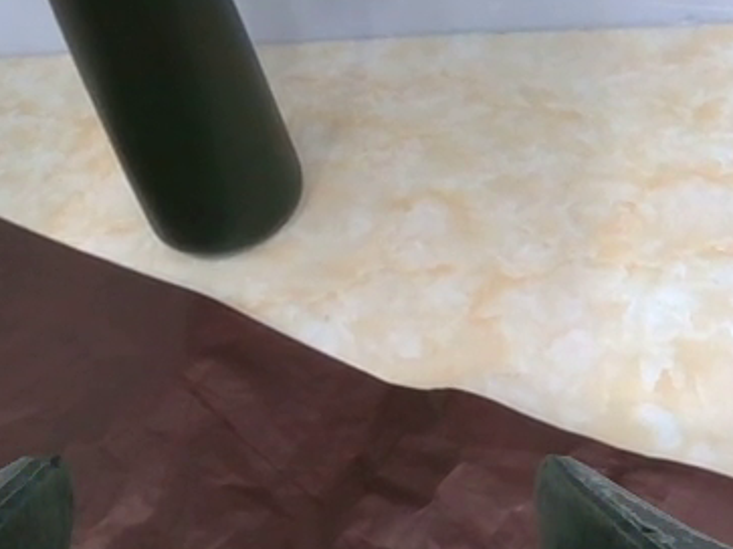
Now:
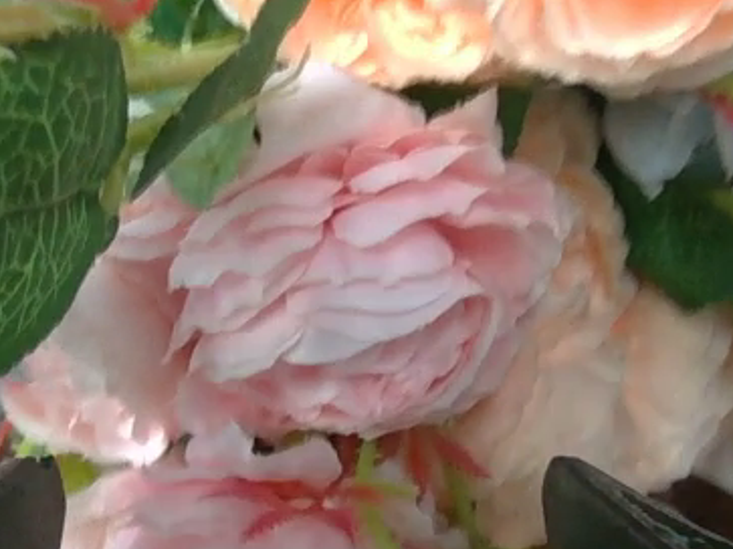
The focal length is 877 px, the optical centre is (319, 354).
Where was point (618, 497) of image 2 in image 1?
on the gripper
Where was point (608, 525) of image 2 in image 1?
on the gripper
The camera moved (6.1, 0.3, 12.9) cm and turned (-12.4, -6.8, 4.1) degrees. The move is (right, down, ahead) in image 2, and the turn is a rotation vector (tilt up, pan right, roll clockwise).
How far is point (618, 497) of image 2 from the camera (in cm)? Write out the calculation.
In image 1: it moves with the camera, so can't triangulate
Depth by eye ~ 11.8 cm
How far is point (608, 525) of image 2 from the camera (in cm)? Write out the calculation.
In image 1: it moves with the camera, so can't triangulate
Depth by eye ~ 11.7 cm
